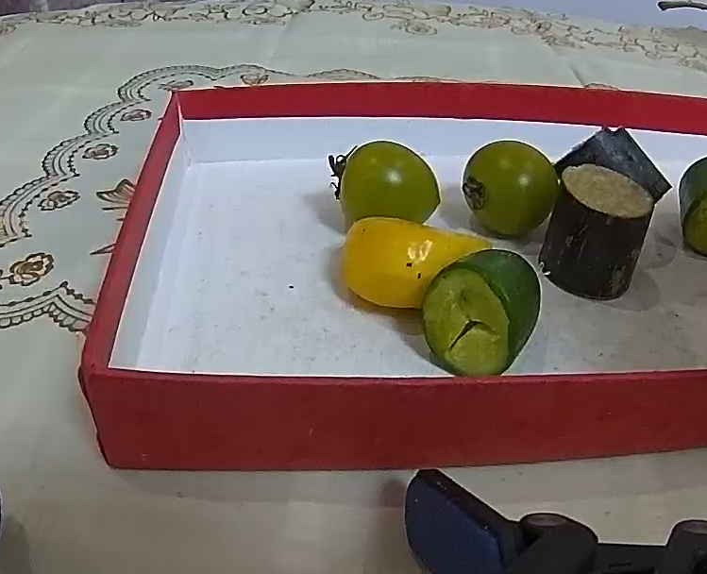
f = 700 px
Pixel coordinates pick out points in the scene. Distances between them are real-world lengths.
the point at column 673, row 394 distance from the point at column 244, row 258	14.8 cm
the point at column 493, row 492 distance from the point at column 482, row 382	3.3 cm
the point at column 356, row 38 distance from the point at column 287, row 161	22.6 cm
